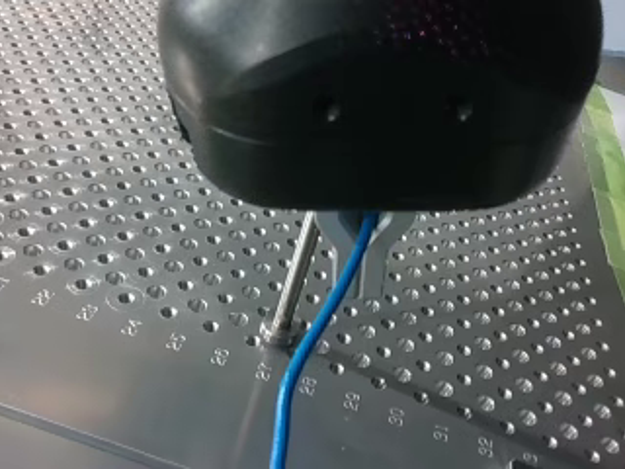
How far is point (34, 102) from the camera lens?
0.38 m

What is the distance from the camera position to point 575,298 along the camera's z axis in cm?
35.7

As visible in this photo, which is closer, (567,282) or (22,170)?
(22,170)

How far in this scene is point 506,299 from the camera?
0.34m

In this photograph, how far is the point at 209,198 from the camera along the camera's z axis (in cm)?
34.4

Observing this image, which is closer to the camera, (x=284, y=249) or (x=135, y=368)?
(x=135, y=368)

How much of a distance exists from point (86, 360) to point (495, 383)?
18.4cm

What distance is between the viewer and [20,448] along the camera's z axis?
0.659 feet

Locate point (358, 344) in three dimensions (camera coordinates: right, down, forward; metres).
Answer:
(0.022, 0.052, 0.279)

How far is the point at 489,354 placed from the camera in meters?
0.30

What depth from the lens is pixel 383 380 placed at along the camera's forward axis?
266 millimetres

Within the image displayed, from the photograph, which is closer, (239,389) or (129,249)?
(239,389)

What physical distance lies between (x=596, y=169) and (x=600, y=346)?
24.7 centimetres

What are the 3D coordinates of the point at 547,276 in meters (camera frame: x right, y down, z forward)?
(0.146, 0.026, 0.369)

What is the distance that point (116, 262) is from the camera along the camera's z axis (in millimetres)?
283

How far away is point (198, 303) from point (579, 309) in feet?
0.74

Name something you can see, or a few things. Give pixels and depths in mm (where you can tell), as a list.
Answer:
- plain metal post [295,280]: 250 mm
- blue cable [307,339]

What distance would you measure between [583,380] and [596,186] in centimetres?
24.9
